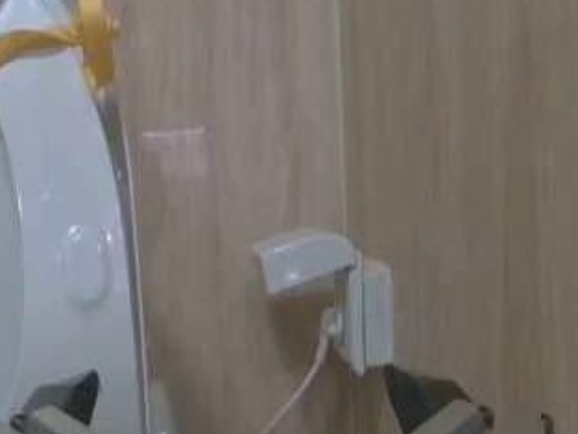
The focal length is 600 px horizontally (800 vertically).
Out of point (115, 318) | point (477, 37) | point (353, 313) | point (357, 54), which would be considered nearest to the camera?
point (115, 318)

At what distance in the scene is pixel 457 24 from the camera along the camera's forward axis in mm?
550

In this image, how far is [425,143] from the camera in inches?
24.09

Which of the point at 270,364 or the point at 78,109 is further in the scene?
the point at 270,364

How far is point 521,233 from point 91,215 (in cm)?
32.3

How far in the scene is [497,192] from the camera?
0.491 metres

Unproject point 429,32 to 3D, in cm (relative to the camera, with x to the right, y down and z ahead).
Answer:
(13.6, -13.6, 60.1)

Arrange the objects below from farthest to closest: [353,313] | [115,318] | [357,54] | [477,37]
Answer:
[357,54] > [353,313] > [477,37] > [115,318]

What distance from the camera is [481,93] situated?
513 millimetres

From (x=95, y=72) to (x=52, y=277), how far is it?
0.397 feet

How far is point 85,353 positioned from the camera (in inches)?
15.83

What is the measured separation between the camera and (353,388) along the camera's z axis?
2.546 ft

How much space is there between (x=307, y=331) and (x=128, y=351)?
1.319 feet

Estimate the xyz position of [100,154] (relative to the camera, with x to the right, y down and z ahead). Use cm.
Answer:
(-14.8, -3.7, 45.4)

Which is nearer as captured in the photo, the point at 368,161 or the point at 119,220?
the point at 119,220

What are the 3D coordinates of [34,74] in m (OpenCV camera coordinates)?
(-0.205, -0.086, 0.458)

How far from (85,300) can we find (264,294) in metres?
0.379

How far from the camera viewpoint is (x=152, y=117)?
75.8cm

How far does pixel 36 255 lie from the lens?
1.398 feet

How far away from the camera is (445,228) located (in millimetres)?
573

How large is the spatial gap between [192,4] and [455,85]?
37.6cm

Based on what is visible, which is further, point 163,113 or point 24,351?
point 163,113

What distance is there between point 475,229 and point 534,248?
0.078m
